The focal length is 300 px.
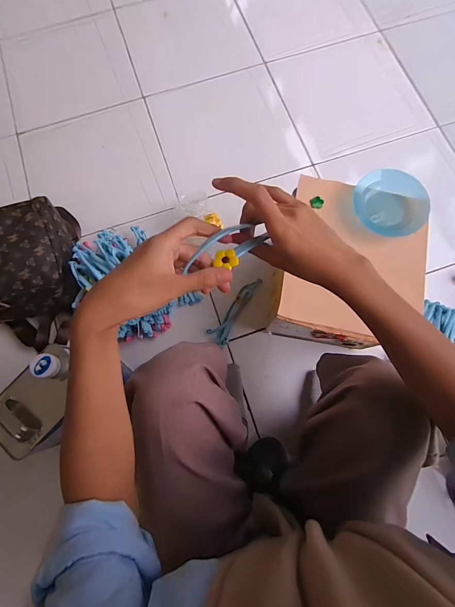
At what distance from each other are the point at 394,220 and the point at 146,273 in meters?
0.481

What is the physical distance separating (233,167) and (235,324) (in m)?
0.442

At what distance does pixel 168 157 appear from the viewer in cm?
85.1

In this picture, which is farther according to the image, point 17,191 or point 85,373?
point 17,191

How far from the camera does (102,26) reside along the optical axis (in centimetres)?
96.9

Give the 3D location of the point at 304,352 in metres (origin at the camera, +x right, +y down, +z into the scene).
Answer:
(0.184, 0.117, 0.713)

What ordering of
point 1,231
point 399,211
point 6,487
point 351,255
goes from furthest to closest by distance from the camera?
point 6,487, point 1,231, point 399,211, point 351,255

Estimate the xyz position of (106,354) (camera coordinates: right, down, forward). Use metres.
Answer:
(-0.098, 0.042, 0.240)

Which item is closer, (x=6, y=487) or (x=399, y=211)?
(x=399, y=211)

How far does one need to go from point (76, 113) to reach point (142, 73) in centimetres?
24.9

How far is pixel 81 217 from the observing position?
32.28 inches

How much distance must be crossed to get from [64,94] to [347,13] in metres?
0.942

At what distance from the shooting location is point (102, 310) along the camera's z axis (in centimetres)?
22.7

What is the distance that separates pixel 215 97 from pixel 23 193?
0.616m

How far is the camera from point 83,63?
929 mm

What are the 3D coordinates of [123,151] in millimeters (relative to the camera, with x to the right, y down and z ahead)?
(-303, -443, 865)

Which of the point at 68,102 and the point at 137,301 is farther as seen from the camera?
the point at 68,102

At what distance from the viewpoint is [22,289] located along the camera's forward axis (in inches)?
25.35

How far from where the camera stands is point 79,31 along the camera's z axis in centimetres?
96.9

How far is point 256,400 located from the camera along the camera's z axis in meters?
0.700

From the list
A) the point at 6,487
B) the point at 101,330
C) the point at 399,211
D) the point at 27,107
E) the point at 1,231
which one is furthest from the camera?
the point at 27,107

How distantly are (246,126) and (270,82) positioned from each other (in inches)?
6.73

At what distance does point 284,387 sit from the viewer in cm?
70.2
